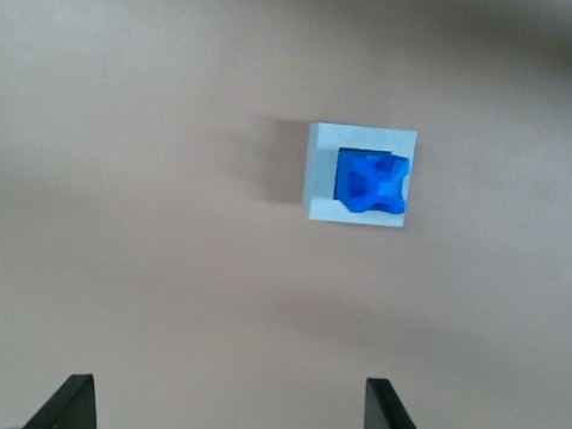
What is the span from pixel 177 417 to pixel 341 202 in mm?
339

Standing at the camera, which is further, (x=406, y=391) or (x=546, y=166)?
(x=406, y=391)

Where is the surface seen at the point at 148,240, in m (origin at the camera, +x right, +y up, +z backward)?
(-0.154, -0.029, -0.505)

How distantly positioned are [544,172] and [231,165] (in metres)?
0.351

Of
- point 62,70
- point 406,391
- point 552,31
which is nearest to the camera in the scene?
point 62,70

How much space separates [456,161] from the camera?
0.515m

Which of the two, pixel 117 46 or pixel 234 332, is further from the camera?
pixel 234 332

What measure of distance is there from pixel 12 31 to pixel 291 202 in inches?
13.36

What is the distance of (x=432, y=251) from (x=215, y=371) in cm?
28.9

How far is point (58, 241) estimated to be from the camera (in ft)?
1.631

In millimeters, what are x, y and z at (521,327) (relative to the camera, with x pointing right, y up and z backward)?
(282, -136, -558)

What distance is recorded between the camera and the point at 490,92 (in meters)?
0.504

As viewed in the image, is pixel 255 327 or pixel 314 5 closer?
pixel 314 5

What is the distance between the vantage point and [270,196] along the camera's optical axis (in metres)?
0.506

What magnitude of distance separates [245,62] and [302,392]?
15.24 inches

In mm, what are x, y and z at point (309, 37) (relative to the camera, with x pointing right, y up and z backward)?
(24, 185, -479)

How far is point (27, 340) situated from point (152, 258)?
17.8cm

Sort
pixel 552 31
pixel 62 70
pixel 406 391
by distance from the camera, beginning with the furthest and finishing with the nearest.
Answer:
pixel 406 391 > pixel 552 31 > pixel 62 70

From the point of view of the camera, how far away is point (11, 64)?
1.511 ft

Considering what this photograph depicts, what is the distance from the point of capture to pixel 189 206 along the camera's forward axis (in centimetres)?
50.1

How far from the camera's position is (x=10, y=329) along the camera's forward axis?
510 millimetres

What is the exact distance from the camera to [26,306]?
507 millimetres

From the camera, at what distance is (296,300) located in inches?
20.88
